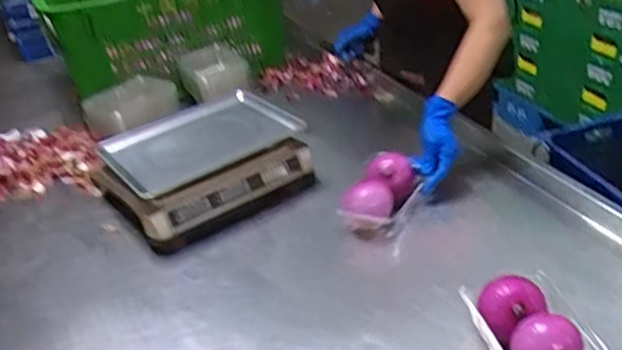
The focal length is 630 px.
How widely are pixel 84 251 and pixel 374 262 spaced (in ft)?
1.572

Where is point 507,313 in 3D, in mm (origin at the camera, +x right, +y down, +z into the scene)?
(253, 178, 818)

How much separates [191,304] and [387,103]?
2.418 feet

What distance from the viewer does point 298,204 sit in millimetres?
1161

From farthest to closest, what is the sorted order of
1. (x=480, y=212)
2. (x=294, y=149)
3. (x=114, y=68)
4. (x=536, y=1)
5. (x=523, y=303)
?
(x=536, y=1), (x=114, y=68), (x=294, y=149), (x=480, y=212), (x=523, y=303)

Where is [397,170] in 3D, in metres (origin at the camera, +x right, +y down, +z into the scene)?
(0.147, -0.008, 1.074)

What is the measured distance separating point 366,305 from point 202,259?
0.925 ft

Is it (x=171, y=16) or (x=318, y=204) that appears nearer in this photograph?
(x=318, y=204)

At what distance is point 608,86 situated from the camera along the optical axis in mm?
2109

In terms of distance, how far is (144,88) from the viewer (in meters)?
1.331

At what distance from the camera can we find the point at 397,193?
3.563 ft

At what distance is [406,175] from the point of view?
1083 millimetres

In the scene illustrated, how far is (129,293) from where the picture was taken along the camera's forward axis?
0.982 metres

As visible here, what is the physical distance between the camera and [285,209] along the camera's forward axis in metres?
1.143

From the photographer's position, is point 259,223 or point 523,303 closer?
point 523,303

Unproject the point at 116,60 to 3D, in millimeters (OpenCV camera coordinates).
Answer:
(-411, -241, 1341)

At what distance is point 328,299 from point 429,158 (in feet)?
1.012

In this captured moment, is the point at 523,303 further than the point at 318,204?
No

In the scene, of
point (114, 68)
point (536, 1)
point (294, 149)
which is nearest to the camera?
point (294, 149)

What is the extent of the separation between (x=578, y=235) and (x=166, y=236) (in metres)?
0.652

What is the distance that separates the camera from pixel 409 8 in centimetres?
139.9

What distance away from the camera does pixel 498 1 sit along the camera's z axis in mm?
1110

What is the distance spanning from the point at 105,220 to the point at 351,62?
73.5 cm
